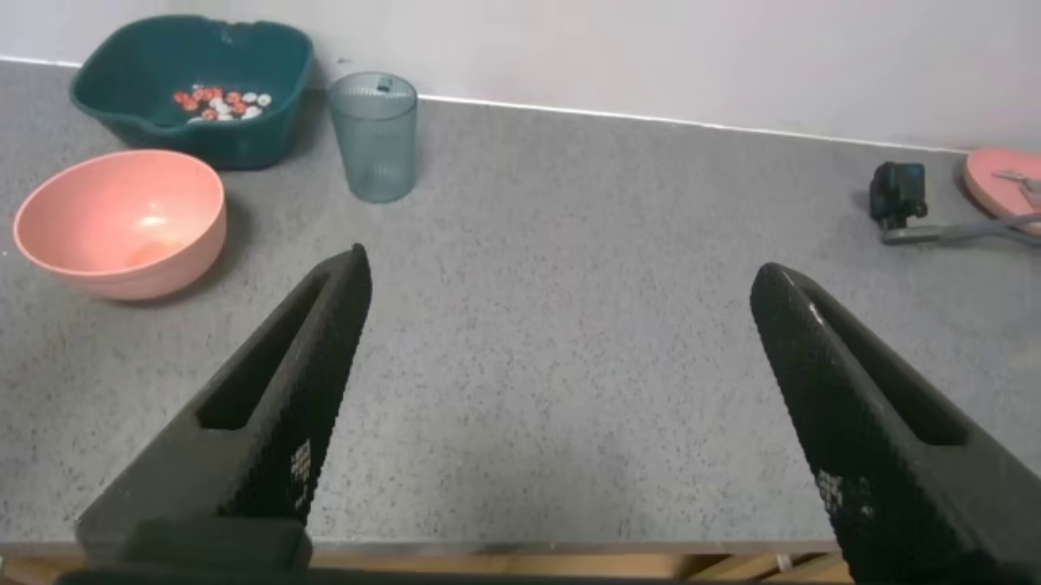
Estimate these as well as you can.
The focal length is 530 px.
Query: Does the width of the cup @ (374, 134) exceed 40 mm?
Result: yes
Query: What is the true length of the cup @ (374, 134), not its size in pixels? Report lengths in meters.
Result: Roughly 0.131 m.
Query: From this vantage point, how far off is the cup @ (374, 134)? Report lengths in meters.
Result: Roughly 0.492 m from the viewpoint.
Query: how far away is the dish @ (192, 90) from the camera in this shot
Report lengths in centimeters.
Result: 63.1 cm.
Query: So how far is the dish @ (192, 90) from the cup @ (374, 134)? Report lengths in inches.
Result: It comes to 12.2 in.
